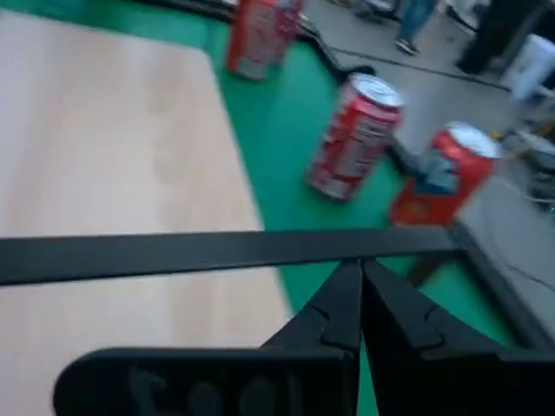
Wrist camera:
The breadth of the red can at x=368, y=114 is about fifty-eight millimetres.
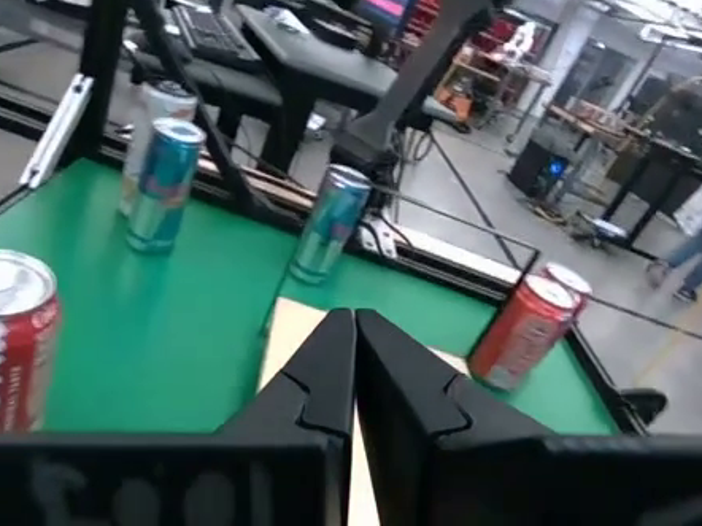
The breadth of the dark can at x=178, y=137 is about fifty-one millimetres.
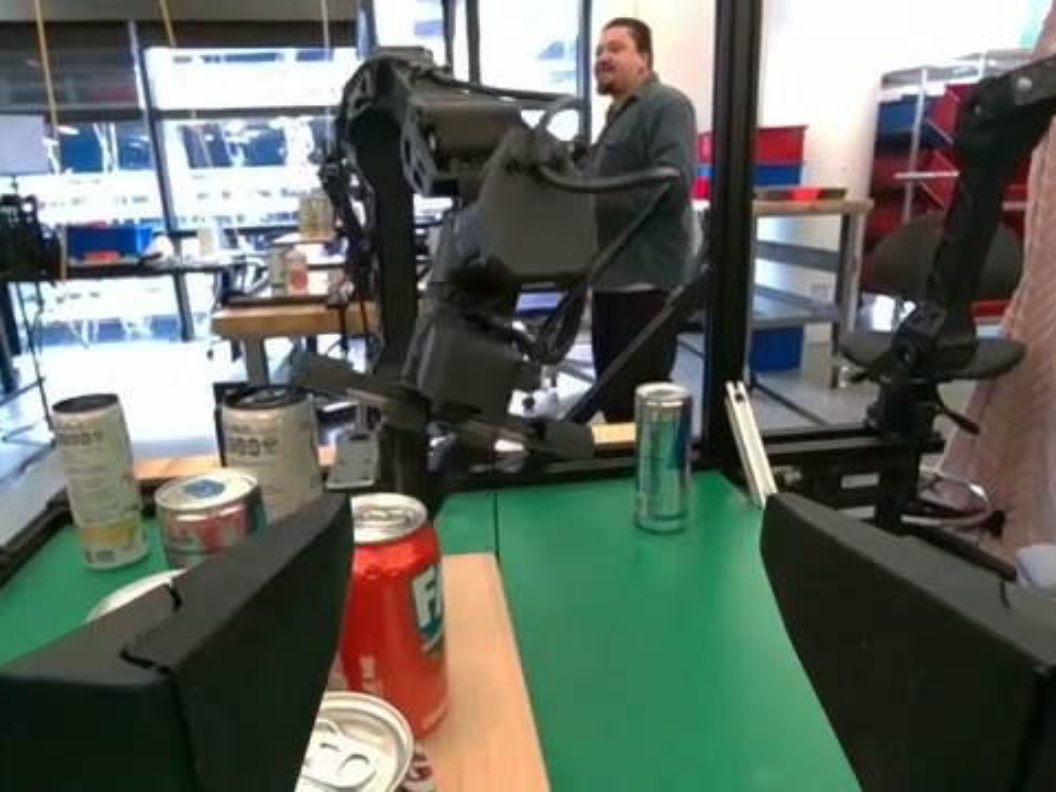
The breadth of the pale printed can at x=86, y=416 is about fifty-six millimetres.
